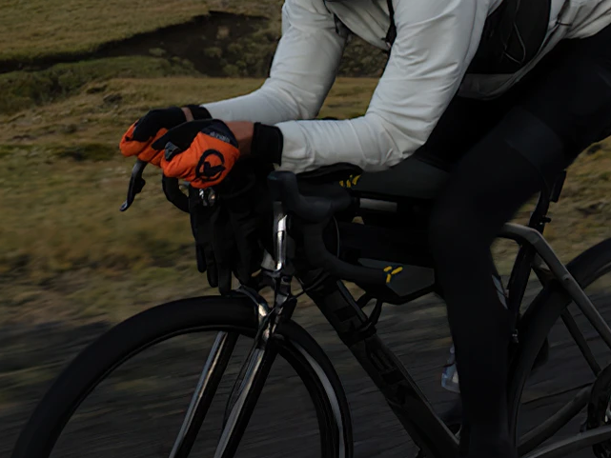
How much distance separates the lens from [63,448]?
330 centimetres

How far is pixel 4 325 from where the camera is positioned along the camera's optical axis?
7178mm

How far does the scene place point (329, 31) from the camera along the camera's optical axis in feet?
13.9

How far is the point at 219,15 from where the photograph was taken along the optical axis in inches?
1029

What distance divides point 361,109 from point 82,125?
11.0 feet

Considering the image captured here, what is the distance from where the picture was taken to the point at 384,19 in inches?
161

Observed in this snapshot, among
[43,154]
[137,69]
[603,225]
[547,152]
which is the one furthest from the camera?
[137,69]

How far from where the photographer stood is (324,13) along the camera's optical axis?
4.18m

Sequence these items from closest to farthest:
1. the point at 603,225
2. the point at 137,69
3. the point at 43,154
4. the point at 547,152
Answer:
the point at 547,152 → the point at 603,225 → the point at 43,154 → the point at 137,69

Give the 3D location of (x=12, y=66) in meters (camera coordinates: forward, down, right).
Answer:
(23.74, -3.11, -5.58)

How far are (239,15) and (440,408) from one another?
71.9 ft

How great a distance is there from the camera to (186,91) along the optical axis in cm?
1686

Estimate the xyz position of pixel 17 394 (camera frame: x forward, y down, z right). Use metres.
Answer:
(6.02, 0.80, -1.38)

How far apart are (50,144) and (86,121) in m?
1.68

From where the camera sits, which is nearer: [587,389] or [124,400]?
[124,400]

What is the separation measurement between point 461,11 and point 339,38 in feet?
2.41

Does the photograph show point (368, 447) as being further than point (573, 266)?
Yes

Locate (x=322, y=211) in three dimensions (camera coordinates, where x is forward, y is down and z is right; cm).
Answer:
(360, -5, 5)

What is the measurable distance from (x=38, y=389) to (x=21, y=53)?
19096 mm

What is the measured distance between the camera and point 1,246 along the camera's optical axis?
28.6 feet

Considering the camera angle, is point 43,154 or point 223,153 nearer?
point 223,153

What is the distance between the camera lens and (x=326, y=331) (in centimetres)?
687

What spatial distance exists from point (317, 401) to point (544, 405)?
3.26ft
